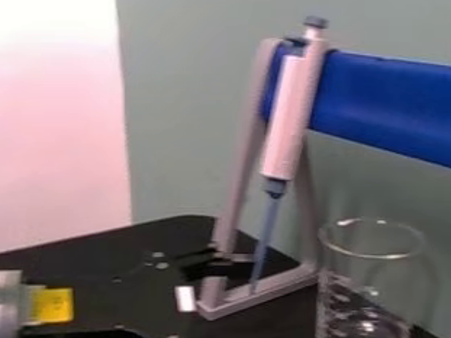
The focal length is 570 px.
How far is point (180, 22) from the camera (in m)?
0.82
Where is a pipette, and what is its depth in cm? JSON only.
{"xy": [299, 74], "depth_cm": 47.0}
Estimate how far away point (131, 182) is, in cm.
107.3
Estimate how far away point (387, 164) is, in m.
0.58
